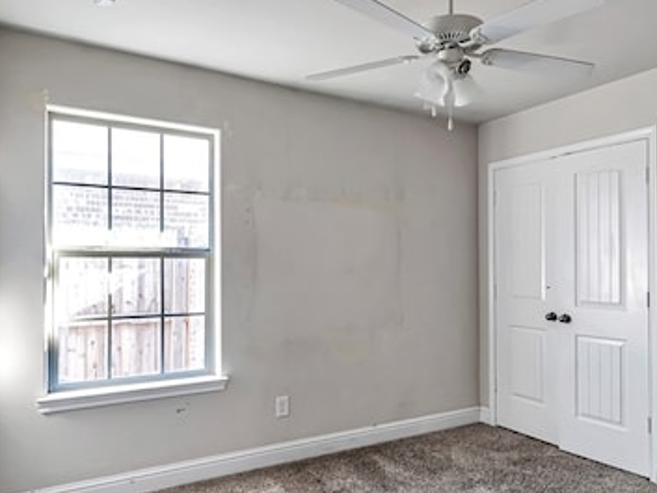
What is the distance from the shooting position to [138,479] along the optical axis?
3.17 meters

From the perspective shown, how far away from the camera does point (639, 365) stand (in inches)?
129

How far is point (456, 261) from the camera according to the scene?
444 cm

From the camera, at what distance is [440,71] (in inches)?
92.4

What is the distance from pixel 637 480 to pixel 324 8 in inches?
122

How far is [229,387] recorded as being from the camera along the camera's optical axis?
3.46 metres

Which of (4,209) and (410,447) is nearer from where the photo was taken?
(4,209)

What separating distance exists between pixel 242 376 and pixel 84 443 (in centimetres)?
91

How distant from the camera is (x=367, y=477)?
11.0ft

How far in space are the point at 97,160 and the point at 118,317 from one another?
2.85ft

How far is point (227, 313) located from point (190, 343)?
28 centimetres

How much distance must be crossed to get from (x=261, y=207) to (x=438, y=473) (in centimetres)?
196

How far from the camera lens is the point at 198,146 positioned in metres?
3.52

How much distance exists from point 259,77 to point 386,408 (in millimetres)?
2406

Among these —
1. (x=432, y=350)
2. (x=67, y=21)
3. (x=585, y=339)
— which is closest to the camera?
(x=67, y=21)

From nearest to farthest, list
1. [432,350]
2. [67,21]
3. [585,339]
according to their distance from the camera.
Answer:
[67,21] < [585,339] < [432,350]

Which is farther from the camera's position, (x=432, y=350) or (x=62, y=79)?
(x=432, y=350)

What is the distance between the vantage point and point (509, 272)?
424 cm

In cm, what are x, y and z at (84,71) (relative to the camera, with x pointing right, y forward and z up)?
(-128, 312, 92)

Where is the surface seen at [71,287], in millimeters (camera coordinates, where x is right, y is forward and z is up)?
(-1358, 3131, -221)

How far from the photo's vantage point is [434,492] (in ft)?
10.2

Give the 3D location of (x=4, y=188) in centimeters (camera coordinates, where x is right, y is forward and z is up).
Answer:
(-158, 292, 28)

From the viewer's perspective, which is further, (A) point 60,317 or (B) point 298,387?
(B) point 298,387
